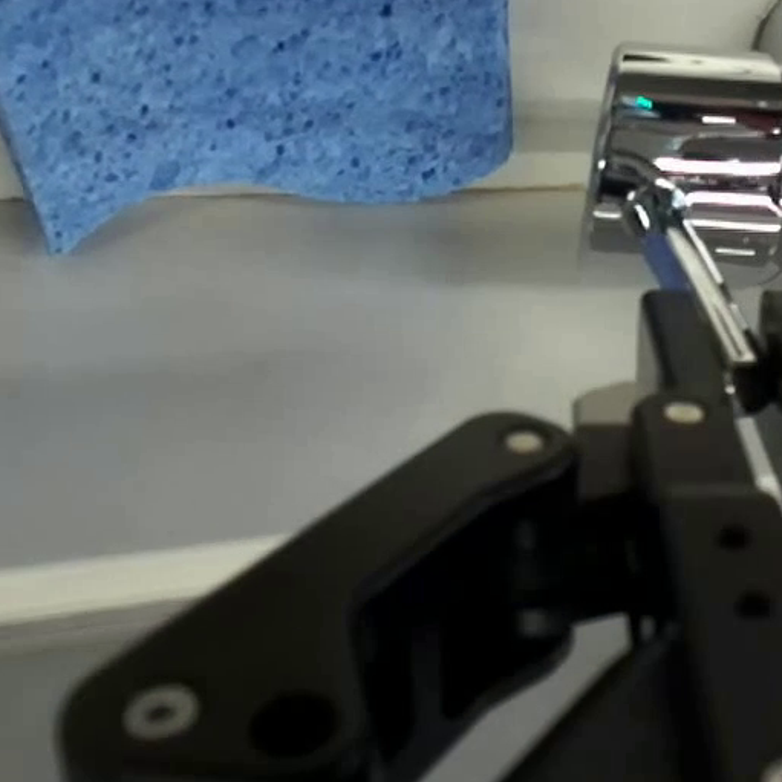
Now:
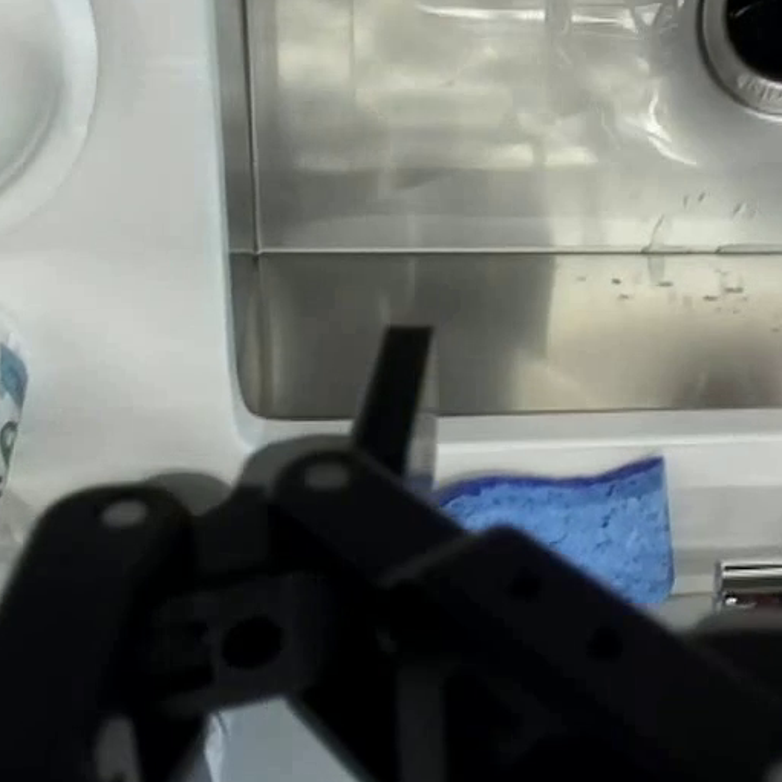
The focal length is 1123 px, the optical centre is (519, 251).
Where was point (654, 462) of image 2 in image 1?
out of view
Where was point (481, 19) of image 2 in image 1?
out of view
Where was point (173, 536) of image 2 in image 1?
on the gripper
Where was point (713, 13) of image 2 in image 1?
out of view
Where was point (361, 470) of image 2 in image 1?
on the gripper
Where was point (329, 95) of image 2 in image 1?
out of view
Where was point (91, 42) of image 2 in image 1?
out of view
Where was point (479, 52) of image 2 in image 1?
out of view
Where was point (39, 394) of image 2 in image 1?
out of view
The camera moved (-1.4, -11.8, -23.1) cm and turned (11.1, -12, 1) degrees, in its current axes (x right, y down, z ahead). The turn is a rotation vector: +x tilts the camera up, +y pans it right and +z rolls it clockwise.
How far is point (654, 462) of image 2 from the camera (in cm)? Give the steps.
Match in image 1: out of view, so can't triangulate
Depth ≈ 46.8 cm
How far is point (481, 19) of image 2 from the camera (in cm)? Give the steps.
Match in image 1: out of view, so can't triangulate
Depth ≈ 55.5 cm
